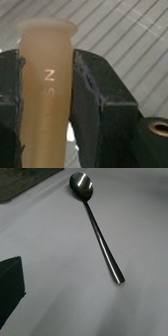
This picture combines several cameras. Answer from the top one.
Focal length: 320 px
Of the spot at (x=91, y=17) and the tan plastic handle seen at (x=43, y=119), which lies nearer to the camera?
The tan plastic handle seen at (x=43, y=119)
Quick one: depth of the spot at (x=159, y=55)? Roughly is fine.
25 cm
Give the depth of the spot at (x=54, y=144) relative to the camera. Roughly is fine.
9 cm
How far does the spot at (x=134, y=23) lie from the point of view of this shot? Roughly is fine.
26 cm
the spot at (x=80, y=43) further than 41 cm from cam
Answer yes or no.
No
